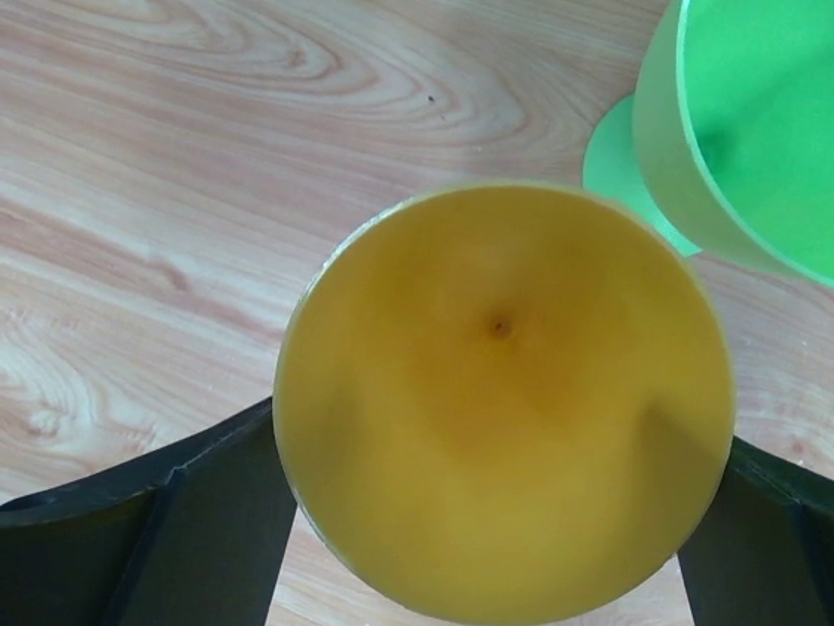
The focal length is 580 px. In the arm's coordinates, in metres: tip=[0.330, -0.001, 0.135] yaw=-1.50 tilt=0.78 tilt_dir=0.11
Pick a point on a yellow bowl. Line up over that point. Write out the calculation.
Yellow bowl: pixel (503, 384)
Going straight down, the gripper lands at: (482, 406)
Offset right in the picture ~ 0.005 m
Offset up in the picture ~ 0.005 m
Picture right, in the arm's axes = (cos(yaw), sin(yaw)) = (cos(-1.50), sin(-1.50)) = (0.071, -0.997)
Picture up, in the arm's axes = (-sin(yaw), cos(yaw)) = (0.997, 0.071)
Move = offset right * picture right + offset up * picture up = 0.005 * (0.071, -0.997) + 0.005 * (0.997, 0.071) = (0.005, -0.005) m
New position = tip + move = (0.330, -0.001) + (0.005, -0.005) = (0.335, -0.006) m
Length of the move = sqrt(0.005**2 + (-0.005)**2) = 0.007 m
Lined up before the move (within 0.02 m)? 0.007 < 0.02, so yes
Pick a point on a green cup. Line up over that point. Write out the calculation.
Green cup: pixel (788, 152)
Going straight down, the gripper lands at: (482, 406)
Offset right in the picture ~ 0.092 m
Offset up in the picture ~ 0.075 m
Picture right, in the arm's axes = (cos(yaw), sin(yaw)) = (cos(-1.50), sin(-1.50)) = (0.071, -0.997)
Picture up, in the arm's axes = (-sin(yaw), cos(yaw)) = (0.997, 0.071)
Move = offset right * picture right + offset up * picture up = 0.092 * (0.071, -0.997) + 0.075 * (0.997, 0.071) = (0.081, -0.086) m
New position = tip + move = (0.330, -0.001) + (0.081, -0.086) = (0.411, -0.087) m
Length of the move = sqrt(0.081**2 + (-0.086)**2) = 0.118 m
Lined up before the move (within 0.02 m)? 0.118 >= 0.02, so no
